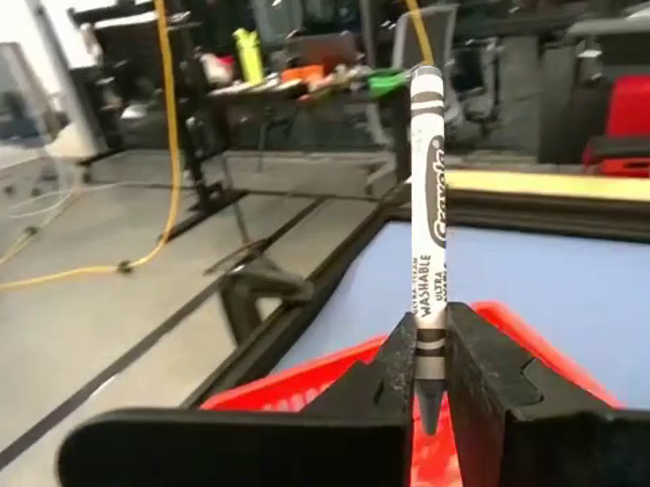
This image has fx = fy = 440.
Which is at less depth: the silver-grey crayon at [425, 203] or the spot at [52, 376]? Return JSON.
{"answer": "silver-grey crayon at [425, 203]"}

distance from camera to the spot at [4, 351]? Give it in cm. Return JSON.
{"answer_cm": 188.5}

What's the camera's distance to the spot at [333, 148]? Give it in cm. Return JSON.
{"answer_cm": 350.6}

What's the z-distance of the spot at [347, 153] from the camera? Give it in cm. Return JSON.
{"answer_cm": 348.7}

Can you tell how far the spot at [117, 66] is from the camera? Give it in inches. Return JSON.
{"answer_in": 80.5}

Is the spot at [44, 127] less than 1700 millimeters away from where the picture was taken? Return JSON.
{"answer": false}

